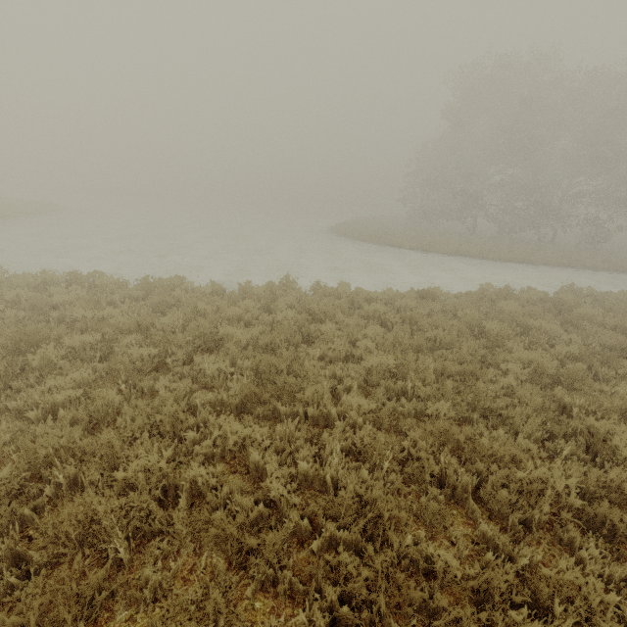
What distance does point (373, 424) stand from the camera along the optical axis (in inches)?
204

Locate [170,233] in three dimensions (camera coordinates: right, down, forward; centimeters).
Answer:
(-1103, -618, 2427)

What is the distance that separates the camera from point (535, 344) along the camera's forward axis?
8.23m

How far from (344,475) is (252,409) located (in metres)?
1.88

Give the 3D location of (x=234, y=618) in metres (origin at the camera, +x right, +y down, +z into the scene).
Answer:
(-0.65, 2.51, 2.58)

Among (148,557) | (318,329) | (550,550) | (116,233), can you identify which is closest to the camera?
(148,557)

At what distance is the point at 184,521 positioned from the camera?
322 cm

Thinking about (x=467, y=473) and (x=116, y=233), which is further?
(x=116, y=233)

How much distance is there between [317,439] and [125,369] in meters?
3.65

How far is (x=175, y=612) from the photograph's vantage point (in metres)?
2.79

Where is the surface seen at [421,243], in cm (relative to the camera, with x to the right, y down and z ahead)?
(882, -571, 2555)

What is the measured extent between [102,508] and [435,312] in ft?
30.8

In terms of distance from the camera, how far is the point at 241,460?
4395 mm

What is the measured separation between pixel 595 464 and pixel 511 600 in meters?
3.19

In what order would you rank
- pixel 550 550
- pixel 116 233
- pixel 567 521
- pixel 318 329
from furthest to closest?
pixel 116 233, pixel 318 329, pixel 567 521, pixel 550 550

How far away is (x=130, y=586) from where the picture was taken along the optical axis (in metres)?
2.95

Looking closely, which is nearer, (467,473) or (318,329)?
(467,473)

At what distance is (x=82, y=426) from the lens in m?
4.11

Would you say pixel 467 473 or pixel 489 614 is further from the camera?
pixel 467 473

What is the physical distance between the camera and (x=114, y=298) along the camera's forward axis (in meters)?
8.97
